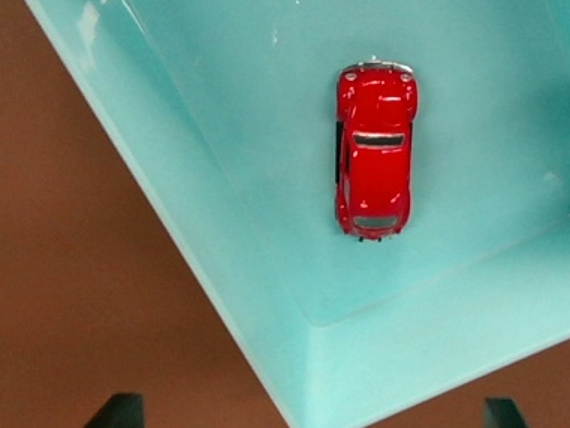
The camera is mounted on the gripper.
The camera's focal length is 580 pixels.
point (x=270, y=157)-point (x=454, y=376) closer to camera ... point (x=454, y=376)
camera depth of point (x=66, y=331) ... 41 cm
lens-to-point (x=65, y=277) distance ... 40 cm
